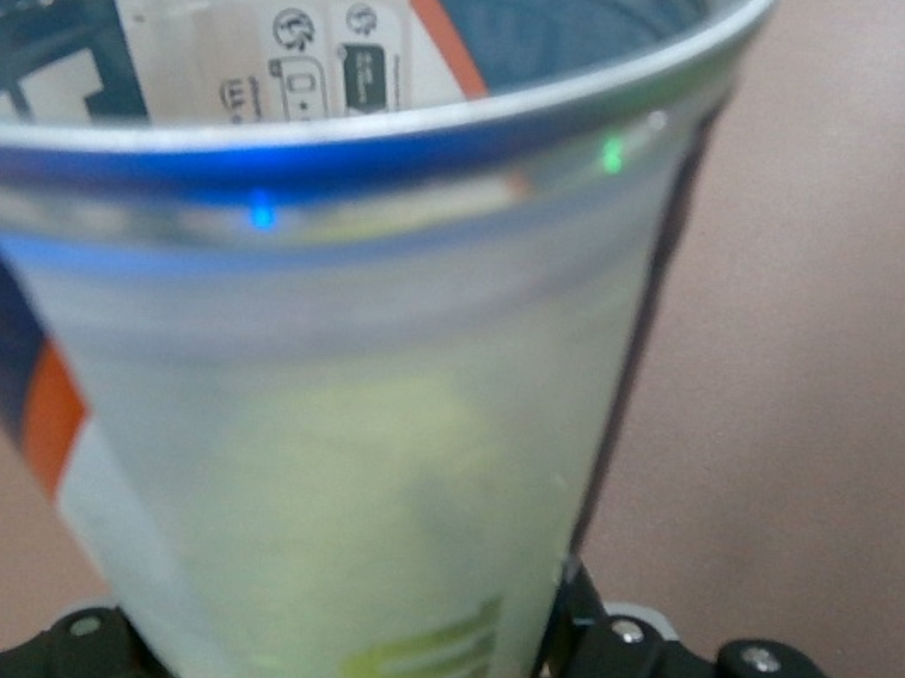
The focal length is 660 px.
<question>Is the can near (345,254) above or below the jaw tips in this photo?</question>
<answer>above</answer>
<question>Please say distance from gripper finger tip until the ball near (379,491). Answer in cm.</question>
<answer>9.5</answer>
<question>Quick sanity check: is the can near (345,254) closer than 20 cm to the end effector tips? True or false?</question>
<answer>true</answer>
